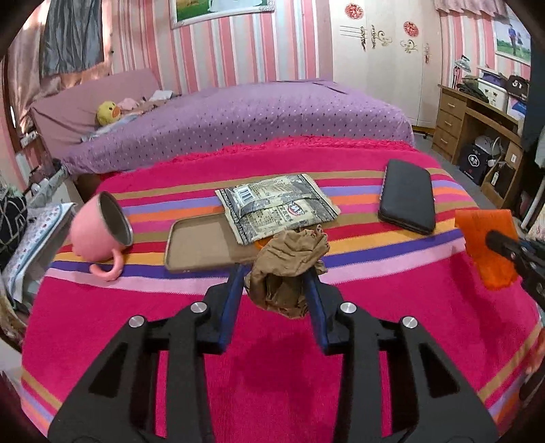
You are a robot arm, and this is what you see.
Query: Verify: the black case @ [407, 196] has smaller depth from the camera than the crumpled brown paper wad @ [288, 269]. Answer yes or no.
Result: no
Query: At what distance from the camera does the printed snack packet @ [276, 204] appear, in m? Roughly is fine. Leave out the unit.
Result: 0.23
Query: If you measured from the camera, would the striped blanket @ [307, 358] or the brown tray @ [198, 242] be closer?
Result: striped blanket
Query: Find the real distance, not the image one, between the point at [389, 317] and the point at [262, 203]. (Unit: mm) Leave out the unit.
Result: 172
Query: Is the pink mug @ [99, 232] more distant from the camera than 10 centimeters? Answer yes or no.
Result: yes
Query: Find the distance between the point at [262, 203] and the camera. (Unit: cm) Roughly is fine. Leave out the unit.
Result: 23
